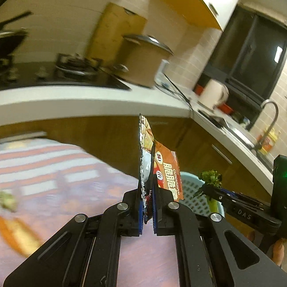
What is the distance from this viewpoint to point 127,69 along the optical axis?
0.529m

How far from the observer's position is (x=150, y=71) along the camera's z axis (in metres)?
0.551

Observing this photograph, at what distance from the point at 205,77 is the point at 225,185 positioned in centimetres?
106.0

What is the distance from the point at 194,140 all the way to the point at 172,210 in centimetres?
68.7

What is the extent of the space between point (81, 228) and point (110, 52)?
89.4 centimetres

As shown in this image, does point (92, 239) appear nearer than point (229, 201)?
Yes

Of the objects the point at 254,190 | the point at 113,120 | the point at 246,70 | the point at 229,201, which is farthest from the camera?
the point at 246,70

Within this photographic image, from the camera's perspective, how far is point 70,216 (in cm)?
17.9

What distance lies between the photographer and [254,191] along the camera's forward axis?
18.67 inches

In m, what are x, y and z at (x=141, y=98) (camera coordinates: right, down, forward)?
(-0.008, -0.152, 0.444)

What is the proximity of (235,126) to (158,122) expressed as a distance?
0.810 meters

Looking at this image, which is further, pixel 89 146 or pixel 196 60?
pixel 196 60

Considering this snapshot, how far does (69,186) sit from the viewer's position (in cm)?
22.0

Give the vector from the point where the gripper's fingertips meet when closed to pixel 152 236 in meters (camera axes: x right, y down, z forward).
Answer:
(0.010, 0.137, 0.083)

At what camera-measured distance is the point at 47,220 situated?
0.500ft

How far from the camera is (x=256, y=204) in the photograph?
14.8 centimetres

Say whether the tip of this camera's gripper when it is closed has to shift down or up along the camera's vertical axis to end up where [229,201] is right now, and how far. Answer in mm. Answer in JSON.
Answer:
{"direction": "down", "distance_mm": 37}

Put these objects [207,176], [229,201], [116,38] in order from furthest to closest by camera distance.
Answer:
[116,38] → [207,176] → [229,201]

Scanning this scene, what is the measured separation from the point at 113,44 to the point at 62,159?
76.3cm

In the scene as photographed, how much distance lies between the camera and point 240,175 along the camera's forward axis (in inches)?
21.02

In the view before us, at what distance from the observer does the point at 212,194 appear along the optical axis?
0.187m

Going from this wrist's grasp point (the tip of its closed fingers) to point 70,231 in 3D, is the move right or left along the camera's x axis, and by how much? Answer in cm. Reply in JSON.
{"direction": "left", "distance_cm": 4.4}

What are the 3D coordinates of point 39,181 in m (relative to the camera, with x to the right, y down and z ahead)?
(-0.199, 0.070, 0.195)

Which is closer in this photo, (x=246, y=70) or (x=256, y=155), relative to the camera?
(x=256, y=155)

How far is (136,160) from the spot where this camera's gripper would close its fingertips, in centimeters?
56.8

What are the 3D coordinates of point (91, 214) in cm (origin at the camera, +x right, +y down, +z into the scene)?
(-9.1, 12.1, 20.1)

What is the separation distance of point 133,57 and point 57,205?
1.902 ft
